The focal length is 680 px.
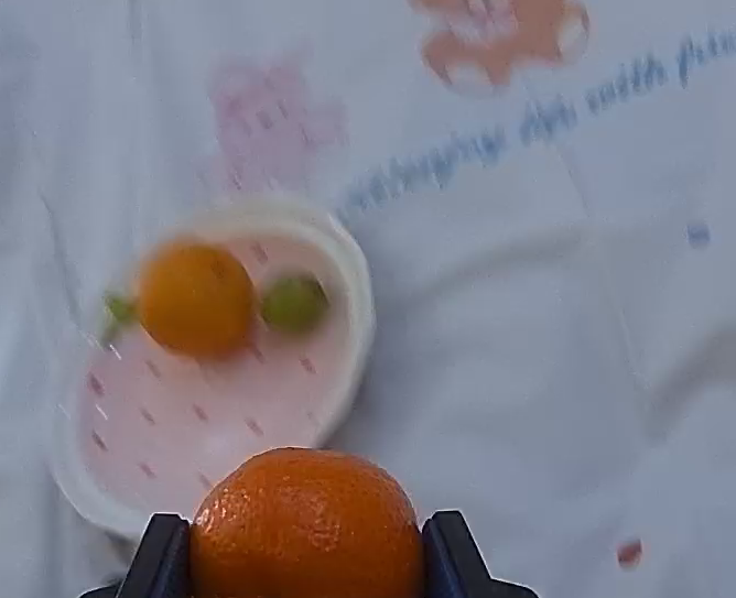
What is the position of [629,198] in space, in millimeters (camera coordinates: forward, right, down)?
(287, 117, -46)

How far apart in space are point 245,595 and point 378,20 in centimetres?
41.7

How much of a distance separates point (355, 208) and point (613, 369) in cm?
16.9

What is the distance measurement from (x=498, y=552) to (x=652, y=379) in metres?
0.09

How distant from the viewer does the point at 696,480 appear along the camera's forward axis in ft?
0.71

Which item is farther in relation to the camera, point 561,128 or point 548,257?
point 561,128

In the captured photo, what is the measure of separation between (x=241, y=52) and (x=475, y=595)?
48.4 cm

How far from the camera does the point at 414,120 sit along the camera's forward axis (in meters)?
0.38

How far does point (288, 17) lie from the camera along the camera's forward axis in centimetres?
49.2

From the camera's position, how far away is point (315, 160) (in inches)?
15.86

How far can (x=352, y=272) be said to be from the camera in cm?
32.6

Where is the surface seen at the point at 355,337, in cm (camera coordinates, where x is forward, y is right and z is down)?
(30.0, -0.6, 1.7)

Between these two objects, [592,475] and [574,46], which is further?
[574,46]

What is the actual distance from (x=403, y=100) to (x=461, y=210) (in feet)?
0.32

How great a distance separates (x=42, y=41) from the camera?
25.62 inches

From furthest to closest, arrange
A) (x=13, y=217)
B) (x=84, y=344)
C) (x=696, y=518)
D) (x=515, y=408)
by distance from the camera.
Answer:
(x=13, y=217)
(x=84, y=344)
(x=515, y=408)
(x=696, y=518)

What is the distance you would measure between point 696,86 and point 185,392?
12.27 inches

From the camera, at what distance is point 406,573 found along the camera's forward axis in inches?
4.01

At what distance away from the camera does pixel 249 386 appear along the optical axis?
1.121 feet

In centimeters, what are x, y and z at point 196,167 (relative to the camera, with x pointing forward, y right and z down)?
(45.2, -11.6, -9.1)

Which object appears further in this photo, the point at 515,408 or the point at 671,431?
the point at 515,408

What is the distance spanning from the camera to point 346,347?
1.019 ft

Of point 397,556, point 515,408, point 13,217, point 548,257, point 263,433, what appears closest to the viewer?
point 397,556
